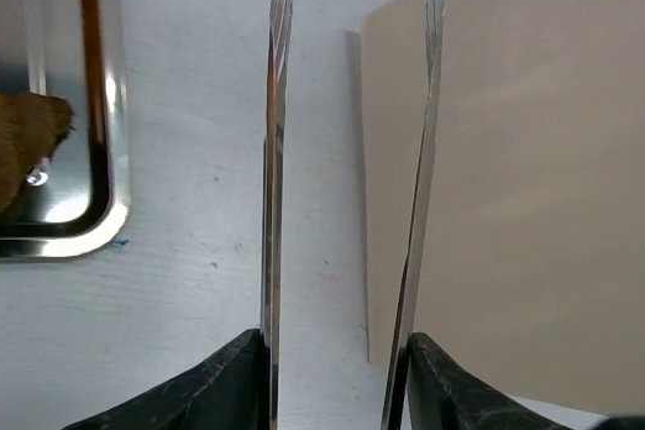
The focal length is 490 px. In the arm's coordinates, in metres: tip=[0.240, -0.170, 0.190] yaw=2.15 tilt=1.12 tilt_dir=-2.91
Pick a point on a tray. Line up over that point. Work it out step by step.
Tray: pixel (53, 35)
Spot straight below the gripper: (180, 344)
Offset right in the image ≈ -0.079 m
Offset up in the image ≈ 0.169 m
Image right, in the arm's axes = (cos(yaw), sin(yaw)) = (cos(2.15), sin(2.15)) = (-0.547, 0.837)
Image up, in the arm's axes = (-sin(yaw), cos(yaw)) = (-0.837, -0.547)
Move = offset right · image right + offset up · image up = -0.079 · (-0.547, 0.837) + 0.169 · (-0.837, -0.547) = (-0.098, -0.159) m
Target = tip + move = (0.240, -0.170) + (-0.098, -0.159) = (0.142, -0.329) m
Length of the move = √((-0.098)² + (-0.159)²) = 0.187 m
Lined up to begin with (within 0.02 m)? 0.187 ≥ 0.02, so no
